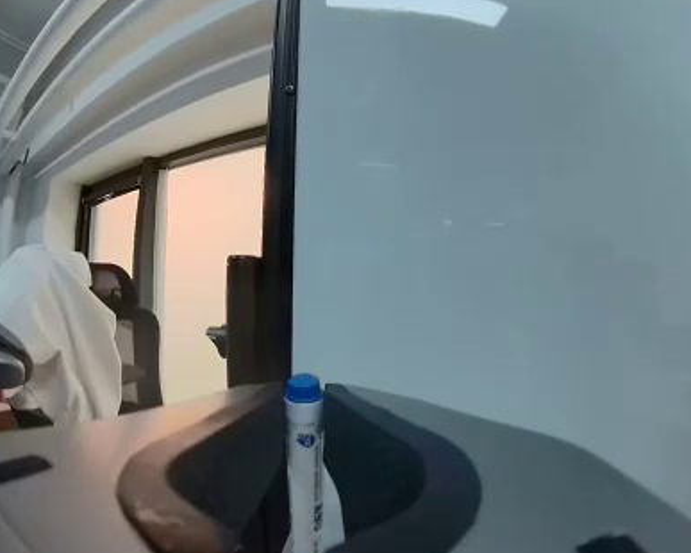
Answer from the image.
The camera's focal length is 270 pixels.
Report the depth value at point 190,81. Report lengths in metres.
Around 0.837m.
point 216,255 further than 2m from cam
no
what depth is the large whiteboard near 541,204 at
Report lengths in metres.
That's 0.147m.
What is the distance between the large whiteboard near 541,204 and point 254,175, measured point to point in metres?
Straight line: 1.222m.
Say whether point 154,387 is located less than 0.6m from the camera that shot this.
no
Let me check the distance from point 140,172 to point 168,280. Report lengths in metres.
The distance is about 0.699m.
